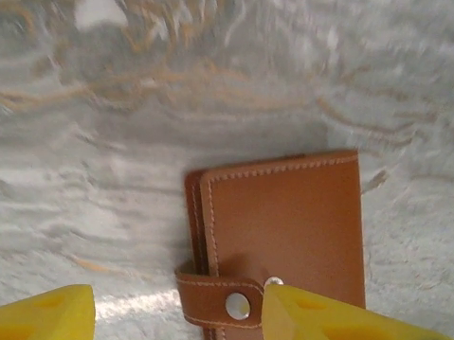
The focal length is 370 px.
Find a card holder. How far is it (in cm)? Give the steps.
Position in the image: (270, 219)
Endpoints: (176, 276), (363, 268)
Apparent span = sqrt((363 - 176)^2 + (276 - 268)^2) = 187 px
Real span: about 8.4 cm
Distance = focal length * real span / apparent span = 370 * 8.4 / 187 = 16.6 cm
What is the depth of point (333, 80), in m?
0.171
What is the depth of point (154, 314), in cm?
17.7
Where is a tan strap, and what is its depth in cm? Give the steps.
Position in the image: (203, 293)
Endpoints: (210, 328), (223, 277)
Apparent span = sqrt((223 - 210)^2 + (328 - 277)^2) = 53 px
Real span: about 2.2 cm
Distance = focal length * real span / apparent span = 370 * 2.2 / 53 = 15.4 cm
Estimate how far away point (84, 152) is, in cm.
16.4
